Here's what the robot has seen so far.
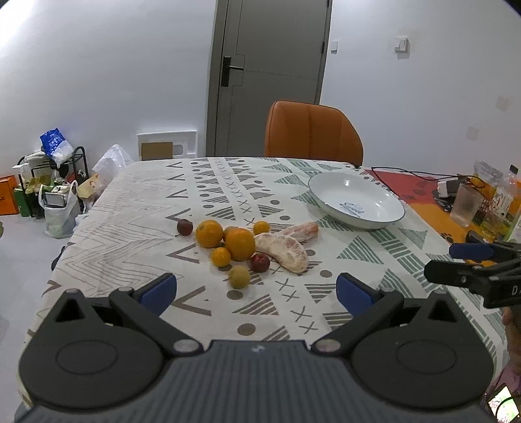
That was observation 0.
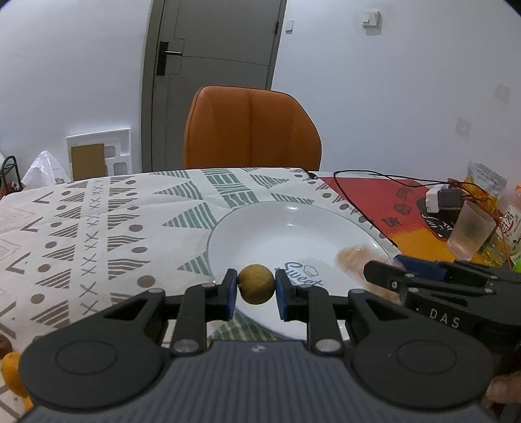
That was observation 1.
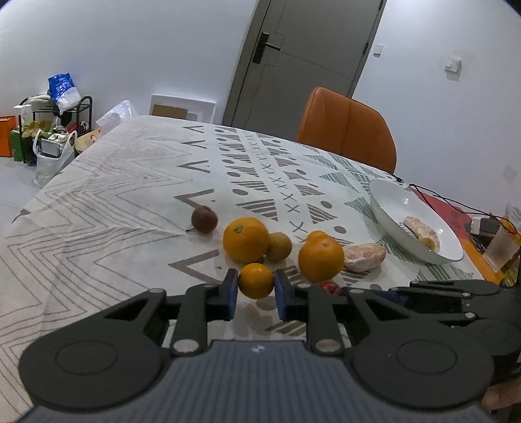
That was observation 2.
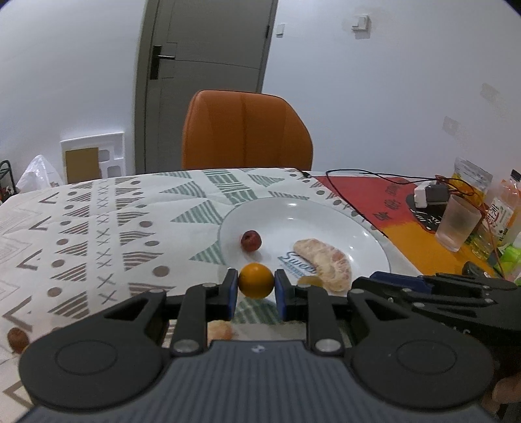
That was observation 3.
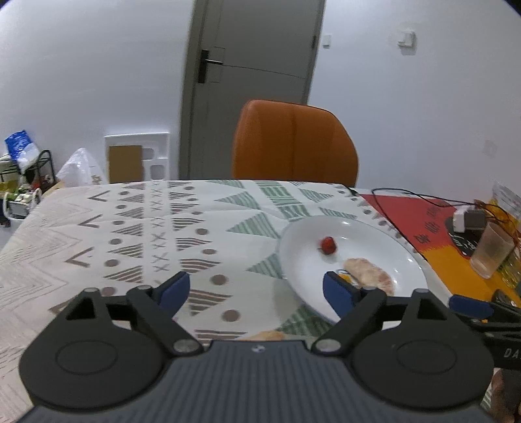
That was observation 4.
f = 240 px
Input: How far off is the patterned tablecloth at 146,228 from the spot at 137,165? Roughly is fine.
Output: About 135 cm, straight-line.
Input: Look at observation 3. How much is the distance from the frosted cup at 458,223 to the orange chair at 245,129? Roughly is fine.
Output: Straight line: 67 cm.
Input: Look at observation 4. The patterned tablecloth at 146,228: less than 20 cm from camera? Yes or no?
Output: no
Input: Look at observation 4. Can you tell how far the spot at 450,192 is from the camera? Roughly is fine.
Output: It's about 70 cm away.
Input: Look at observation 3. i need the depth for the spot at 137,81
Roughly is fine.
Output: It's about 119 cm away.
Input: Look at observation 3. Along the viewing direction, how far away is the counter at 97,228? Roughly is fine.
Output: Maybe 28 cm.
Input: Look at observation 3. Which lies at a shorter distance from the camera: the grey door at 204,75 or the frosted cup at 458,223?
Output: The frosted cup, by the look of it.
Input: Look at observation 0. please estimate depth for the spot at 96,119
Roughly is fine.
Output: I'd say 140 cm.
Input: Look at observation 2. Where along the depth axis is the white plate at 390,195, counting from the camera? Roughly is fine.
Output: The camera is 39 cm from the white plate at 390,195.
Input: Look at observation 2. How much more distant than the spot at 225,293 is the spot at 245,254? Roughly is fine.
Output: 8 cm.
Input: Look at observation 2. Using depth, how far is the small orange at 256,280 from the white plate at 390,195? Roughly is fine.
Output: That's roughly 36 cm.
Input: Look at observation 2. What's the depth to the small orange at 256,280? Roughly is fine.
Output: Close to 14 cm.
